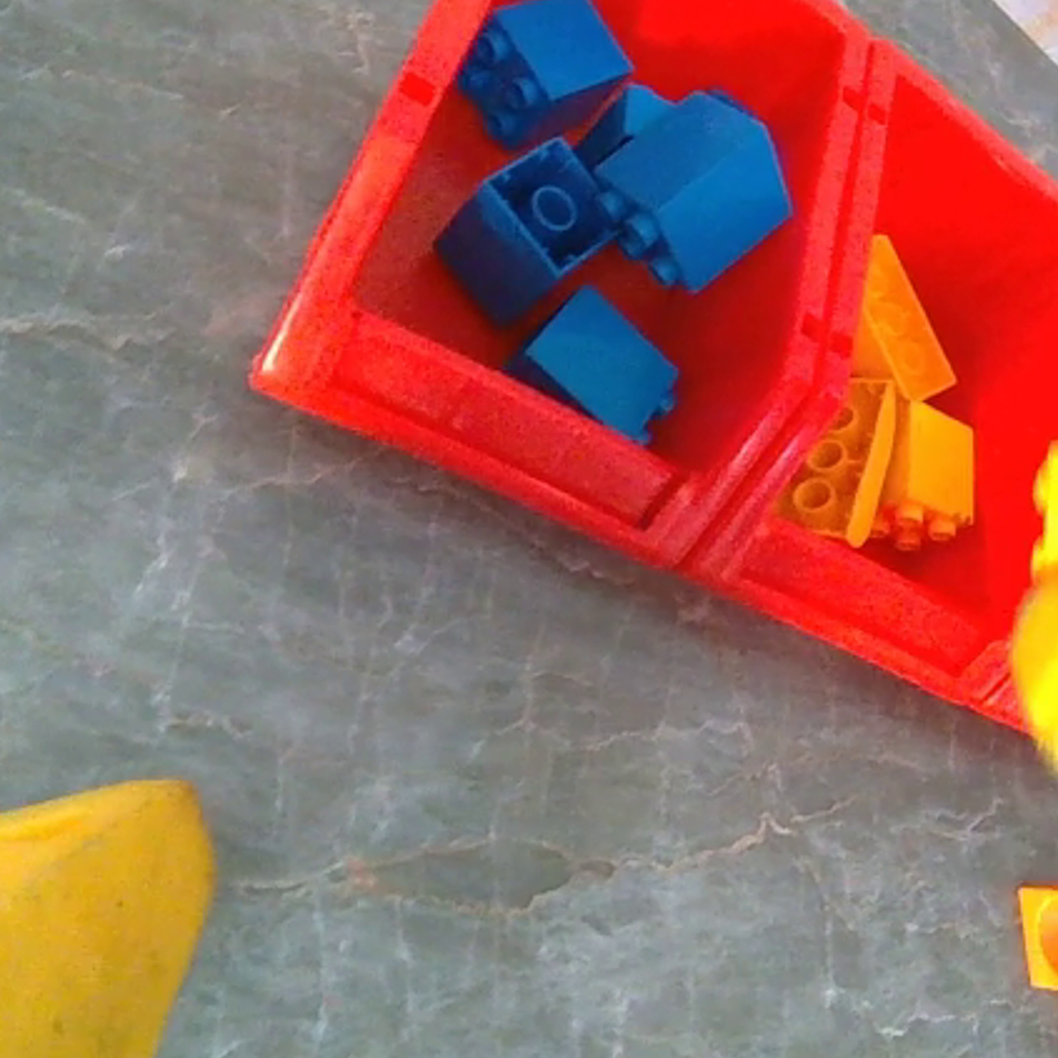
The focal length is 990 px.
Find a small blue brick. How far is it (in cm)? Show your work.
Location: (541, 66)
Opposite edges: (477, 106), (602, 23)
Span in the image = sqrt((602 - 477)**2 + (106 - 23)**2) = 150 px
Actual span ~ 4.8 cm
Depth = focal length * actual span / span in the image = 990 * 4.8 / 150 = 31.7 cm
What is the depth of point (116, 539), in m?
0.225
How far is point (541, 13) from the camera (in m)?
0.299
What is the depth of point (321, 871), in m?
0.228
